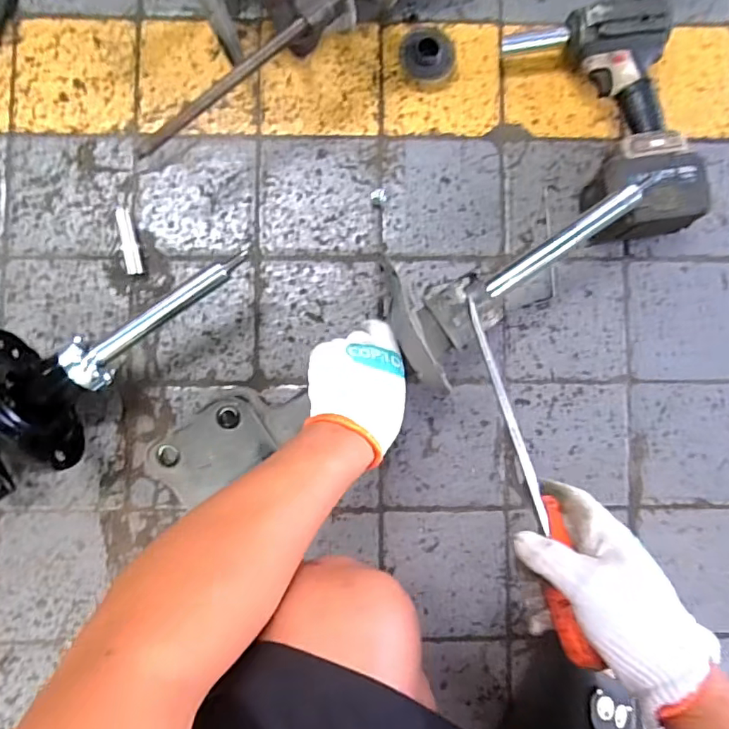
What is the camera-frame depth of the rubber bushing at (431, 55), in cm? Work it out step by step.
Opposite edges: (400, 54), (455, 54)
Real size across the view: about 6.9 cm
Apparent size = 455 - 400 = 55 px
Focal length: about 520 px
Distance from the camera = focal length * real size / apparent size = 520 * 6.9 / 55 = 65.2 cm
